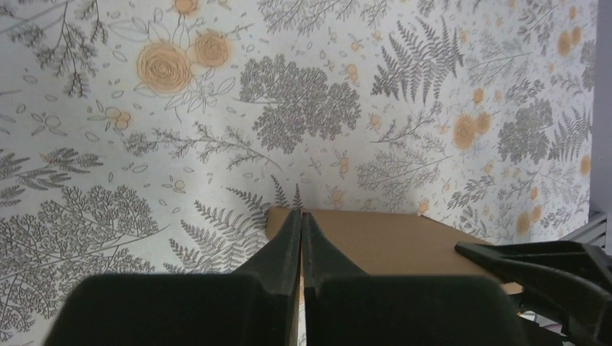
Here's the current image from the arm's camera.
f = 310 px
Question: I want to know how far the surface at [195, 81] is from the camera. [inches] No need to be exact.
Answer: 10 inches.

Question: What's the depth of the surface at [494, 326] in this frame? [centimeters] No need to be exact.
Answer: 3 centimeters.

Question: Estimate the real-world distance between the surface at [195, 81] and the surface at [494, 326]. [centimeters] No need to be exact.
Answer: 27 centimeters.

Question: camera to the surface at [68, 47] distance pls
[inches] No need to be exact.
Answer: 8 inches.

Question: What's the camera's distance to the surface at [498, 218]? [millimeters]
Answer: 474 millimeters.

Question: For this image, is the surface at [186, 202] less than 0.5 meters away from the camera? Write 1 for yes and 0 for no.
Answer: 1

